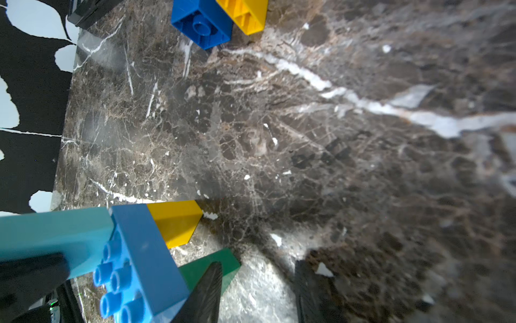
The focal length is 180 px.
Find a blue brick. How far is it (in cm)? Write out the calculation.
Location: (199, 18)
Endpoints: (172, 24), (232, 24)
Span in pixels = 232 - 172 = 60 px
Actual span ≈ 4.4 cm
Depth = focal length * actual span / span in pixels = 180 * 4.4 / 60 = 13.2 cm
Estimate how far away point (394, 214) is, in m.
0.078
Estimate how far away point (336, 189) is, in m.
0.091
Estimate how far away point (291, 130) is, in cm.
10.7
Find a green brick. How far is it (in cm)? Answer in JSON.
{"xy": [192, 270], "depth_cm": 10.3}
